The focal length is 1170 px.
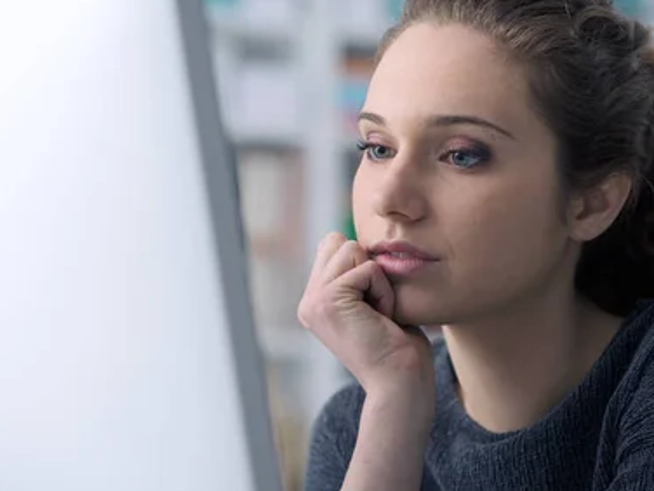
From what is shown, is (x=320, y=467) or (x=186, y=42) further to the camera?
(x=320, y=467)

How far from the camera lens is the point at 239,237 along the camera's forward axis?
21.4 inches

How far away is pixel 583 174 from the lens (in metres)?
1.11

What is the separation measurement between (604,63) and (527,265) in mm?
224

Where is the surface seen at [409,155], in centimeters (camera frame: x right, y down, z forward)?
(7, -8, 101)

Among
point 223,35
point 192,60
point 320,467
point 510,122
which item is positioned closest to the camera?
point 192,60

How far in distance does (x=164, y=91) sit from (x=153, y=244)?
0.07m

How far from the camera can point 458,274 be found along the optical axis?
1017 mm

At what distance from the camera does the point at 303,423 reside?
265 cm

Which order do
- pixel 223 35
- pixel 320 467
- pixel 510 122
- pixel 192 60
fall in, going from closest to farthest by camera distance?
pixel 192 60, pixel 510 122, pixel 320 467, pixel 223 35

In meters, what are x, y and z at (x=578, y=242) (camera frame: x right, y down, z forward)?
(0.25, 0.00, 1.18)

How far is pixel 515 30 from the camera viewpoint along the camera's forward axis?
1.07 metres

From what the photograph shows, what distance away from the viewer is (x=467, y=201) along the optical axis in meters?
1.01

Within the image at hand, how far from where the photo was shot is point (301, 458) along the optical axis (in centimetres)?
262

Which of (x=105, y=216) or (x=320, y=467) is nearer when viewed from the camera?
(x=105, y=216)

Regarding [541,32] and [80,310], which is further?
[541,32]

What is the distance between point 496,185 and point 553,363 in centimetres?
24

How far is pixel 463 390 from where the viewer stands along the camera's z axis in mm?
1236

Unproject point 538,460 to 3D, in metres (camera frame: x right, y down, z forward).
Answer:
(0.20, 0.21, 1.12)

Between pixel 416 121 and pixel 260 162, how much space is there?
1663 millimetres

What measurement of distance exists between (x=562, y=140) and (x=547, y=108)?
38 mm

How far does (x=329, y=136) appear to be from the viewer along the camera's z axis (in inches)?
104

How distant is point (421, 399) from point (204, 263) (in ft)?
1.66
